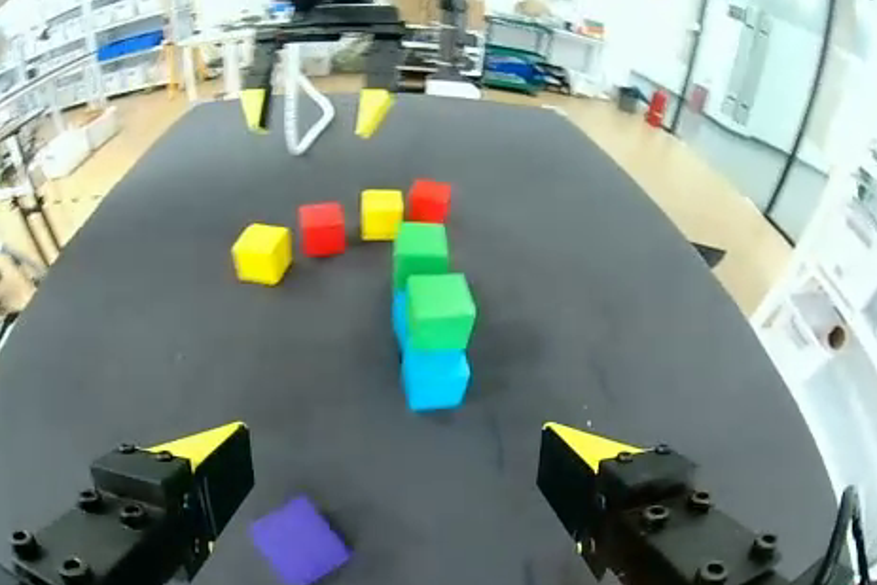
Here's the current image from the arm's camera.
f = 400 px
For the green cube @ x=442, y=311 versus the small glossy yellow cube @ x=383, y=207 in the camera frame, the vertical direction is down.
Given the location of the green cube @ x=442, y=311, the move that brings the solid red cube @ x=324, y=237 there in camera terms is 3.2 inches right, 2.0 inches down and 4.2 inches back.
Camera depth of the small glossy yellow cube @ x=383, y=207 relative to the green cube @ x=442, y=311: farther.
